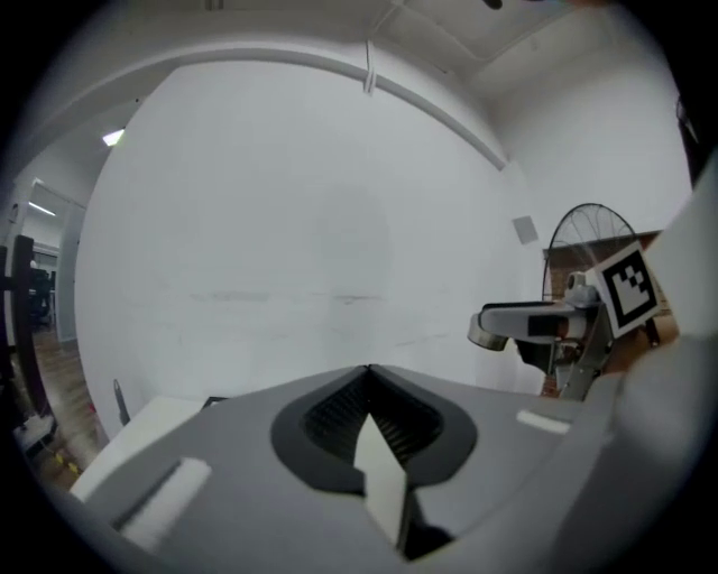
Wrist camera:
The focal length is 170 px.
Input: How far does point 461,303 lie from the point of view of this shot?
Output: 25.9 inches.
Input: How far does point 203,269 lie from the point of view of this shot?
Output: 12.8 inches.
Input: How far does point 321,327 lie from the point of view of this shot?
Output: 17.1 inches.
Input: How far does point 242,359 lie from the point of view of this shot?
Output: 13.9 inches.
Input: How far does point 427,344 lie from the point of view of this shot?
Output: 22.6 inches.
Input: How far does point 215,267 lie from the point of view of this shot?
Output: 13.3 inches.
